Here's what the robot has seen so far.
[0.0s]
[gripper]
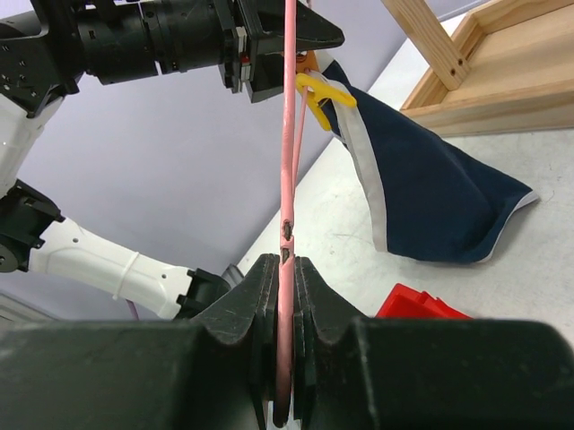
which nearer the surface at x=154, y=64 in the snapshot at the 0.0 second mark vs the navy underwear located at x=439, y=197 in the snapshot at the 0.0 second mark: The surface at x=154, y=64 in the snapshot at the 0.0 second mark
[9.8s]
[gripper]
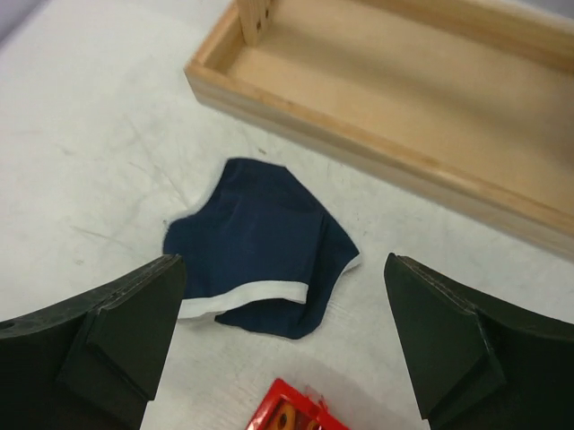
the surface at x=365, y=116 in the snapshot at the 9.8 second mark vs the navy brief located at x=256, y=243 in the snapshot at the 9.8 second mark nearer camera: The navy brief located at x=256, y=243 in the snapshot at the 9.8 second mark
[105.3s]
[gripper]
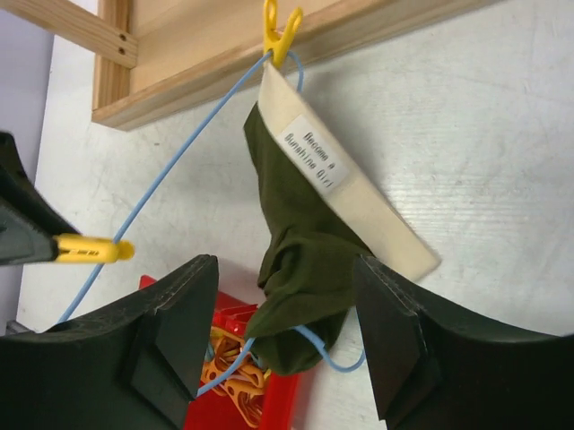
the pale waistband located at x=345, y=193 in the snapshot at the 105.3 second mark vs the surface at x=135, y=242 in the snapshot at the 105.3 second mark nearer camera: The pale waistband located at x=345, y=193 in the snapshot at the 105.3 second mark
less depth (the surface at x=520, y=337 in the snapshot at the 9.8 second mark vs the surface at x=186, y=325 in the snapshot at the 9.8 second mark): The surface at x=520, y=337 in the snapshot at the 9.8 second mark
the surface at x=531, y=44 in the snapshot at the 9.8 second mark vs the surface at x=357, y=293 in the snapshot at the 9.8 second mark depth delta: 5.4 cm
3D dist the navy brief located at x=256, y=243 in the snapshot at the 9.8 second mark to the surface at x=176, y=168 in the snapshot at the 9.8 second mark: 14.8 cm
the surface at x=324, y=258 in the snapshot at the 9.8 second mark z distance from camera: 34.0 cm
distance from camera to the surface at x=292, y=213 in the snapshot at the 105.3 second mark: 28.0 cm
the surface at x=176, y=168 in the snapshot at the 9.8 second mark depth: 40.2 cm
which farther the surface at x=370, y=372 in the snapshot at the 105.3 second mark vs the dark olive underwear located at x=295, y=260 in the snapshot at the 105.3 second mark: The dark olive underwear located at x=295, y=260 in the snapshot at the 105.3 second mark
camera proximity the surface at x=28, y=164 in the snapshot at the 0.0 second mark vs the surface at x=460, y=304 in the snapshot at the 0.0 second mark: The surface at x=460, y=304 in the snapshot at the 0.0 second mark
